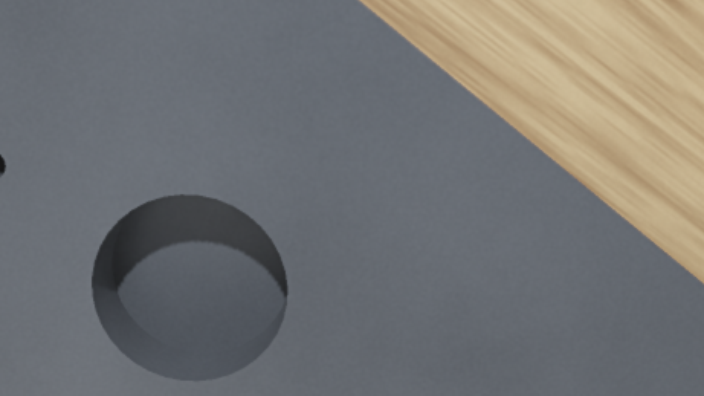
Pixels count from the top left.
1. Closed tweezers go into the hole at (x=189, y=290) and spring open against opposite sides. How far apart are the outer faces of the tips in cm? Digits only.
3.7
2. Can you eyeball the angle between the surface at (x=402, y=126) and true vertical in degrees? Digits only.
90
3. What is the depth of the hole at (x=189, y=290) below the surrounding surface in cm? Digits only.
1.4
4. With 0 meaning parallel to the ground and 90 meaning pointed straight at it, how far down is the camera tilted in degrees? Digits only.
79
